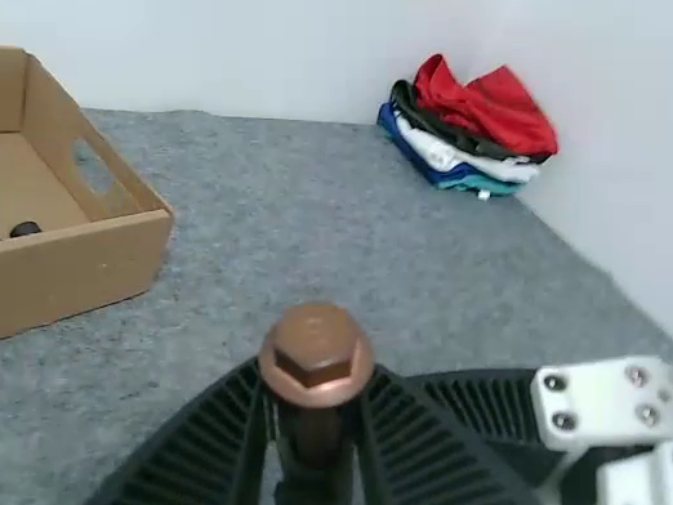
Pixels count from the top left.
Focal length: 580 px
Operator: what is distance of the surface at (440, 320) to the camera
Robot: About 0.490 meters
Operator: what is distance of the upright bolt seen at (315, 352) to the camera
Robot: About 0.102 meters
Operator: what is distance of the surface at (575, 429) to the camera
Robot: About 0.134 meters
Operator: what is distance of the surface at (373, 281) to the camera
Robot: About 0.491 meters
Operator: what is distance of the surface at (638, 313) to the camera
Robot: About 0.651 meters
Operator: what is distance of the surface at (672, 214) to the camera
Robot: About 0.629 meters
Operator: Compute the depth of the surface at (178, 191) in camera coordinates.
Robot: About 0.474 meters
